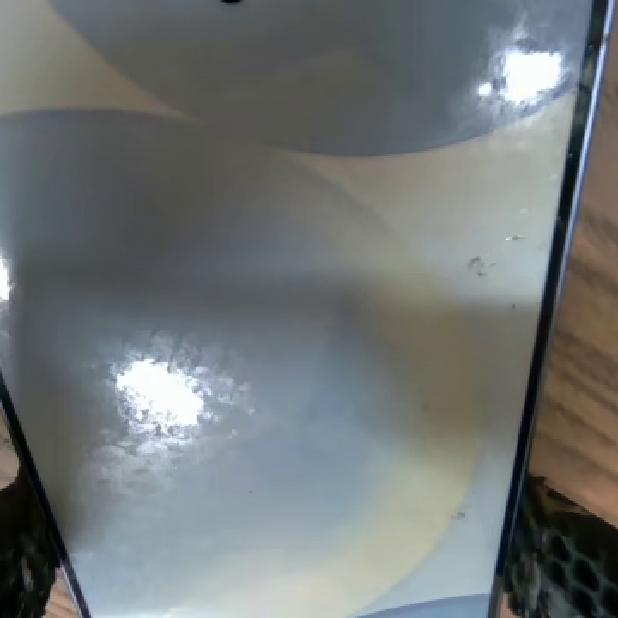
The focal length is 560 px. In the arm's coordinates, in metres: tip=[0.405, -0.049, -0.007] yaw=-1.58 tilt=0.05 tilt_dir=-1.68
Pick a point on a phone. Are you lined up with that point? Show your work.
Phone: pixel (272, 327)
Where the gripper would land: (282, 507)
Offset right in the image ≈ -0.001 m
Offset up in the image ≈ 0.037 m
Image right, in the arm's axes = (cos(yaw), sin(yaw)) = (cos(-1.58), sin(-1.58)) = (-0.009, -1.000)
Image up, in the arm's axes = (-sin(yaw), cos(yaw)) = (1.000, -0.009)
Move = offset right · image right + offset up · image up = -0.001 · (-0.009, -1.000) + 0.037 · (1.000, -0.009) = (0.037, 0.001) m
New position = tip + move = (0.405, -0.049) + (0.037, 0.001) = (0.442, -0.048) m
Length of the move = √(0.037² + 0.001²) = 0.037 m
Lined up (within 0.02 m)? 0.037 ≥ 0.02, so no
